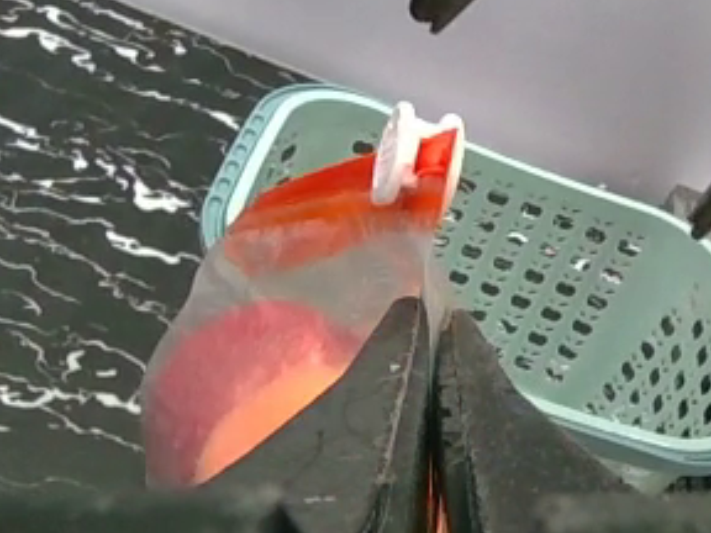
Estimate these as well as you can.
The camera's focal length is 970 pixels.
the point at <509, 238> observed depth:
60.7 centimeters
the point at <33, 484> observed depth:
53.1 centimeters
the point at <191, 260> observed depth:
68.3 centimeters
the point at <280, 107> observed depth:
53.6 centimeters
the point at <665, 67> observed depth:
86.9 centimeters
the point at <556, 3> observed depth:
85.3 centimeters
